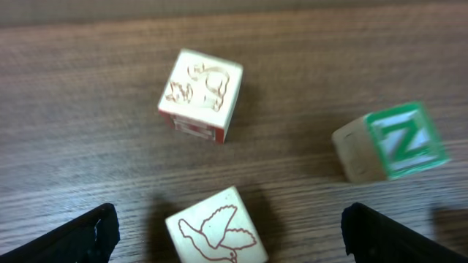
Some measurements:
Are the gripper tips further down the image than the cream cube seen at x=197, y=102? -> Yes.
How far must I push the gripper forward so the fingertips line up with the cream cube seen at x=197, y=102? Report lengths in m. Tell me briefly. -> It's 0.026 m.
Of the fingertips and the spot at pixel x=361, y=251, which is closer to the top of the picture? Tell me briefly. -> The fingertips are closer to the top edge than the spot at pixel x=361, y=251.
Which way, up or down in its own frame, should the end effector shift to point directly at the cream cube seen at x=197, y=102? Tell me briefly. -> Move up.
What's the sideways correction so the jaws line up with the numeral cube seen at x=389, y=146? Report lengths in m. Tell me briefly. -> From here, 0.066 m right.
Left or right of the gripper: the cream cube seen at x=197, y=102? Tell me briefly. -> I'm going with left.
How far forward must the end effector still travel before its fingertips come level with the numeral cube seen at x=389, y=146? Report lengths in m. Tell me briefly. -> Around 0.016 m to go.
